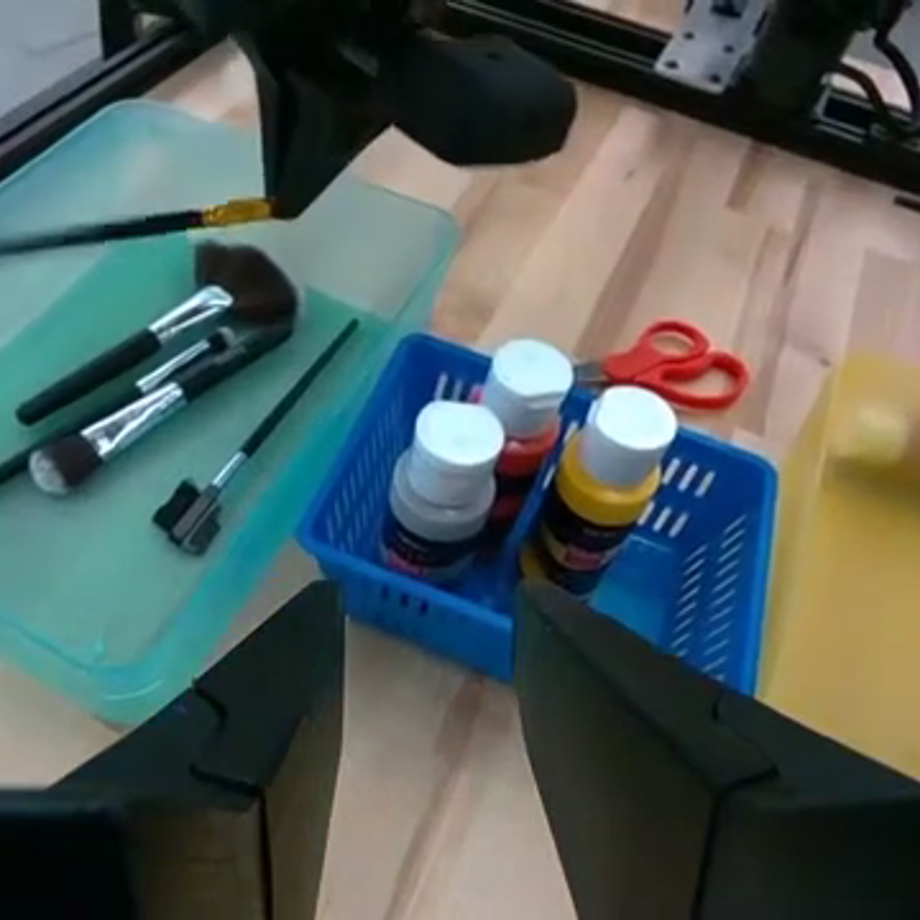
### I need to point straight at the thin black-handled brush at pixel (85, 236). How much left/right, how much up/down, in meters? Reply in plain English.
Lining up the fingers on the thin black-handled brush at pixel (85, 236) means moving them 0.149 meters left and 0.023 meters up.

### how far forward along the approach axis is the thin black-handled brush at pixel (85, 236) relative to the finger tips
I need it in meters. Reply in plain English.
Counting only the direction the gripper points, the thin black-handled brush at pixel (85, 236) is ahead of the jaw tips by 0.335 meters.

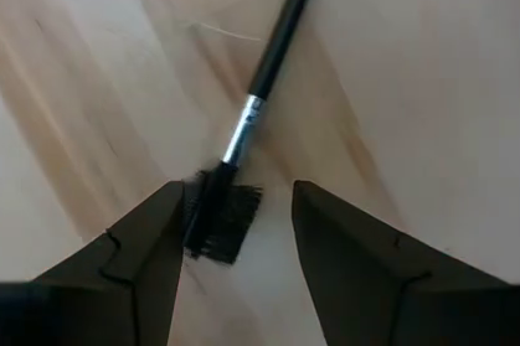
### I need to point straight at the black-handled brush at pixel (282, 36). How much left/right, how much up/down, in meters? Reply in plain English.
Lining up the fingers on the black-handled brush at pixel (282, 36) means moving them 0.013 meters right and 0.040 meters up.

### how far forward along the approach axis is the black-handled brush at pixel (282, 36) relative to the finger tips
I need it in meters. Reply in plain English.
Counting only the direction the gripper points, the black-handled brush at pixel (282, 36) is ahead of the jaw tips by 0.024 meters.

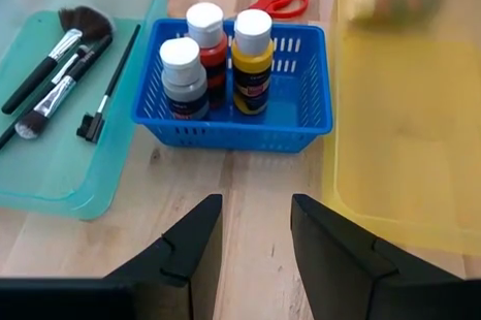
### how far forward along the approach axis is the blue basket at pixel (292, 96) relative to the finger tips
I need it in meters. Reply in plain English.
Counting only the direction the gripper points, the blue basket at pixel (292, 96) is ahead of the jaw tips by 0.233 meters.

